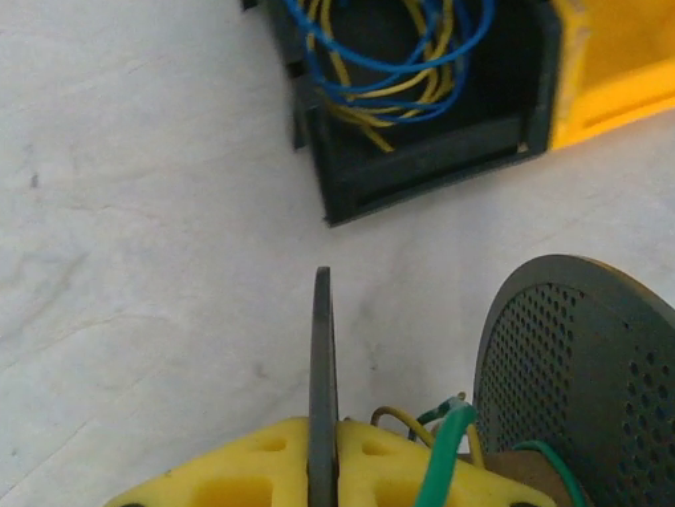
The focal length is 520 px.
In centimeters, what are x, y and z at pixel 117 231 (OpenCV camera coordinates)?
(-11.6, -1.2, 27.1)

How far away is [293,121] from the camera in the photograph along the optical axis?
24.5 cm

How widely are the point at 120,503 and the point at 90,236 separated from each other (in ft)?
0.768

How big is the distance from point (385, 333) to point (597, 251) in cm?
12.7

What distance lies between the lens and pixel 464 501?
6.5 cm

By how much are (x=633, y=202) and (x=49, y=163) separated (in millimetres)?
324

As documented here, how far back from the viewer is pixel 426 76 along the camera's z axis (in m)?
0.279

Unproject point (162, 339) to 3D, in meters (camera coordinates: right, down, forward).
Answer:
(-0.089, 0.044, 0.263)

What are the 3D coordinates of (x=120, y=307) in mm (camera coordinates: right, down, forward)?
(-112, 28, 264)

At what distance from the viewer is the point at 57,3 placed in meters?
0.292

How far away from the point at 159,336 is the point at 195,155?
3.87 inches

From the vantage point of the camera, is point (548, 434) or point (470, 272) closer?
point (548, 434)

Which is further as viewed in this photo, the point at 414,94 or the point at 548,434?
the point at 414,94

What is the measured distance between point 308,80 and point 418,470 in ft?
0.565

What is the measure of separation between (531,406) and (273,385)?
5.59 inches

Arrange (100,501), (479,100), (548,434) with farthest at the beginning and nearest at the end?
(479,100), (100,501), (548,434)

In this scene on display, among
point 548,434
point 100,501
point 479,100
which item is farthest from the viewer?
point 479,100

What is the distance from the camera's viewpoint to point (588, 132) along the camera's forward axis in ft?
0.885

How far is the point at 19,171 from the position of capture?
273 mm

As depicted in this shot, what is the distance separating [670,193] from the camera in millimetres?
300

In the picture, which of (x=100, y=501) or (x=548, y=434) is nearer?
(x=548, y=434)

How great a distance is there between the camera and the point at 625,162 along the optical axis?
0.987 ft

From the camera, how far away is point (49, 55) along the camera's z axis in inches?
11.27
